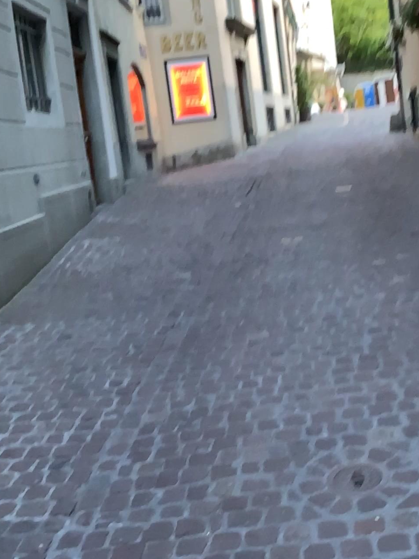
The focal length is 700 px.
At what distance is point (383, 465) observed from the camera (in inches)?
91.1

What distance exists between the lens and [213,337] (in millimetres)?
3785

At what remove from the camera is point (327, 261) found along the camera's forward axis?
4.71 metres

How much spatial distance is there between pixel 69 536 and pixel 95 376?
1268 mm

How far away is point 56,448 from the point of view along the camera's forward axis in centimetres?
289

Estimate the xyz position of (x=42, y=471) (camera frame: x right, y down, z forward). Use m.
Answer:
(-0.62, 0.72, 2.74)

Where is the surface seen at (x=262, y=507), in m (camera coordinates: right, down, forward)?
(0.17, 0.71, 2.24)

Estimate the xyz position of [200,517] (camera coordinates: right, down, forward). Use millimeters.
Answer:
(-27, 745, 2273)

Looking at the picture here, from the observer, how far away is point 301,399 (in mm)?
2882

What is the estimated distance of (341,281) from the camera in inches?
168

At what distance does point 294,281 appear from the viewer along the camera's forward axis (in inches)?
175

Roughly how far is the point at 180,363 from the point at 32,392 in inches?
28.1

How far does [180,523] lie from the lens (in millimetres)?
2267

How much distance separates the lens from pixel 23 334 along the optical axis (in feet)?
14.0
